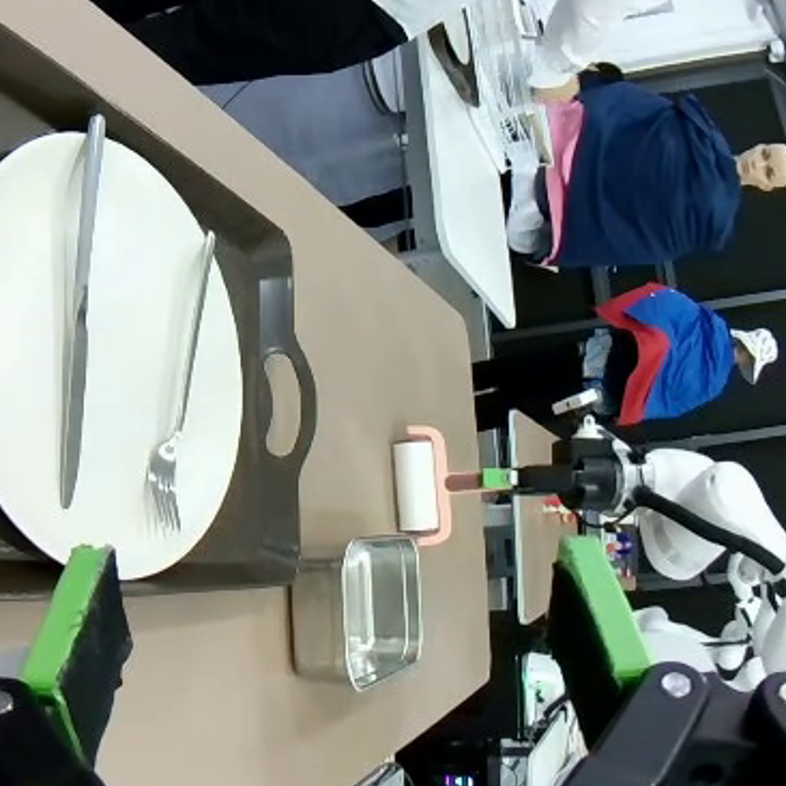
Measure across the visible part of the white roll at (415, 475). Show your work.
True size: about 10.3 cm
Edges: (413, 440), (420, 530)
Size in the image = sqrt((420 - 413)^2 + (530 - 440)^2) = 90 px
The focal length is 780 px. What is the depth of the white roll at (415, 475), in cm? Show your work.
Distance from the camera = focal length * true size / size in the image = 780 * 10.3 / 90 = 89.3 cm
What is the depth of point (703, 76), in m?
4.898
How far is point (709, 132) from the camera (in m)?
2.133
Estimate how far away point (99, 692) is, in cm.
11.4
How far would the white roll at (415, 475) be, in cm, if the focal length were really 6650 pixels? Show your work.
Distance from the camera = focal length * true size / size in the image = 6650 * 10.3 / 90 = 761.1 cm
